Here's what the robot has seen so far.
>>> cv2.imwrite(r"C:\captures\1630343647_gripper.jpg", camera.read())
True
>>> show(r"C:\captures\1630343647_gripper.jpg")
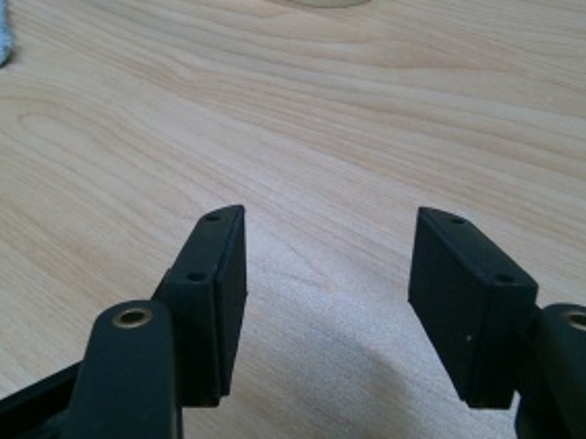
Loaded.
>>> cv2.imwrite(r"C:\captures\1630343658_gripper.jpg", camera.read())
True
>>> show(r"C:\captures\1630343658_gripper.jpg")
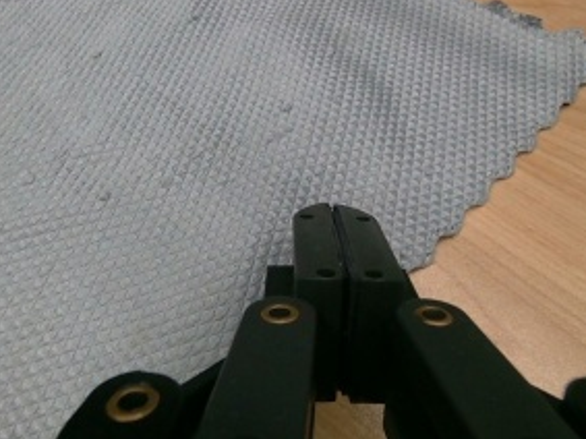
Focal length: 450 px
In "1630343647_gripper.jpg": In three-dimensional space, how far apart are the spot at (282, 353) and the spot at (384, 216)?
Roughly 5.8 cm.
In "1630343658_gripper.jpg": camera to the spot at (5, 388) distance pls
Somewhere near 8.5 cm.
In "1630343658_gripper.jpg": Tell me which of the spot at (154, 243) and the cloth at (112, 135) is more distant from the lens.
The cloth at (112, 135) sits farther back.
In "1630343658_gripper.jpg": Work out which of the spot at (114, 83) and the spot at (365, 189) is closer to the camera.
The nearer one is the spot at (365, 189).
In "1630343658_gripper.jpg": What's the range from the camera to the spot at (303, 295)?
Close to 7.8 cm.
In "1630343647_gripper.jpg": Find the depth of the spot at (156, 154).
It's 17.3 cm away.
